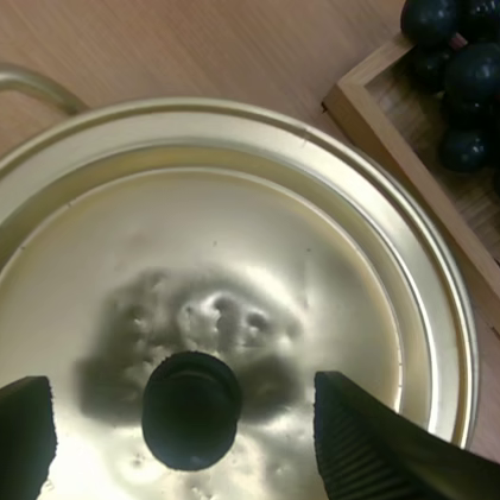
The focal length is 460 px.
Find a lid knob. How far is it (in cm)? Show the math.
Location: (194, 416)
Endpoints: (142, 405), (239, 417)
Size in the image = √((239 - 142)² + (417 - 405)²) = 98 px
True size ≈ 2.5 cm
Distance from the camera = focal length · true size / size in the image = 460 · 2.5 / 98 = 11.7 cm
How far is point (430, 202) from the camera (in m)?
0.187
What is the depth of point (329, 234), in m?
0.139
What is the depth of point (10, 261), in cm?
13.4
